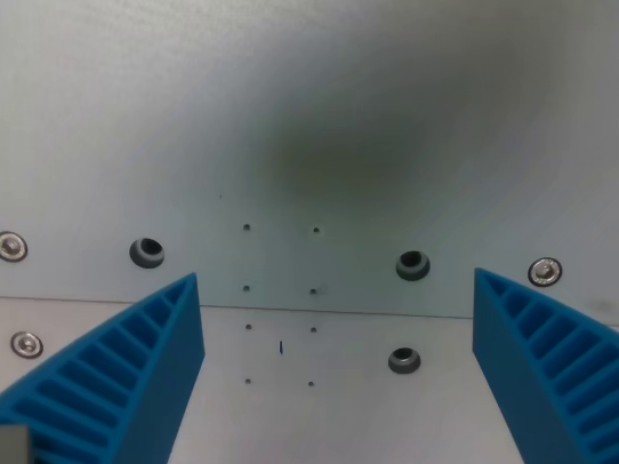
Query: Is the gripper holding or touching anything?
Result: No, the blue fingers are open with nothing between them.
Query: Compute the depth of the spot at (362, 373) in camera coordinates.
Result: Depth: 38.0 centimeters.
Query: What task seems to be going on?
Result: No clear task is visible.
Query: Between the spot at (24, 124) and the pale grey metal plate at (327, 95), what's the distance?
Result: About 13.8 centimeters apart.
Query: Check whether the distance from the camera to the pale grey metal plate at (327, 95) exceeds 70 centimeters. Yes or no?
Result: no
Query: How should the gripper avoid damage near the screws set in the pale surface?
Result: Keep the fingertips clear of the screws so they don't catch or scrape on them.
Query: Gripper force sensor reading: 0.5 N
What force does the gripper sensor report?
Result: 0.5 N
